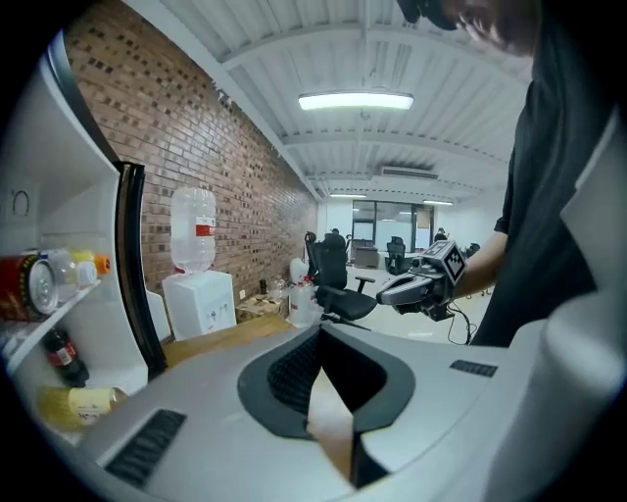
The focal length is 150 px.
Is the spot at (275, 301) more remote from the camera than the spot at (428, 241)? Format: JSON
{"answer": false}
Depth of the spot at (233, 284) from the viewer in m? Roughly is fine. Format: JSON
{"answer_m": 1.4}
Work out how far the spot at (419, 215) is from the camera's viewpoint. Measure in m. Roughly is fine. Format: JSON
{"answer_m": 4.2}
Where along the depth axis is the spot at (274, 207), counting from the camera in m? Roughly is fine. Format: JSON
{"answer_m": 2.3}
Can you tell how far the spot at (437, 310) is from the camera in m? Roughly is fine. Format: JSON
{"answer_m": 0.2}
